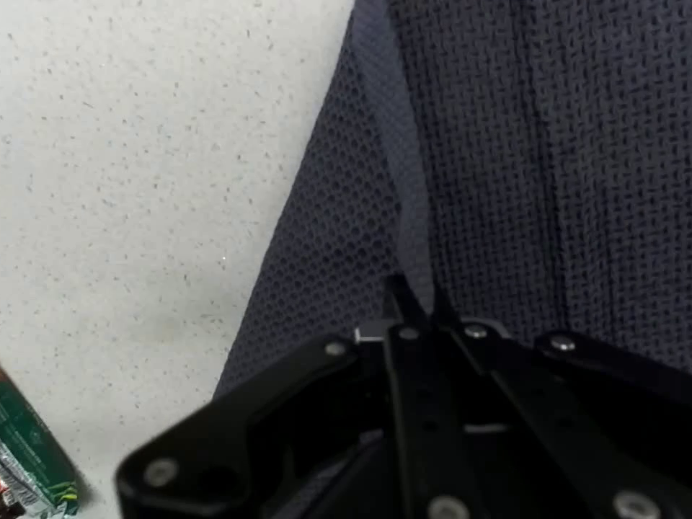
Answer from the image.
Looking at this photo, what's the depth of the point at (200, 136) in cm? Tell me briefly.
24.8 cm from the camera.
Looking at this photo, what's the depth of the point at (86, 293) in cm? Tell me briefly.
30.0 cm from the camera.
Looking at this photo, what's the depth of the point at (616, 235) in cm? Tell me briefly.
20.7 cm from the camera.
Looking at this photo, what's the depth of the point at (524, 411) in cm? Tell me briefly.
9.2 cm from the camera.
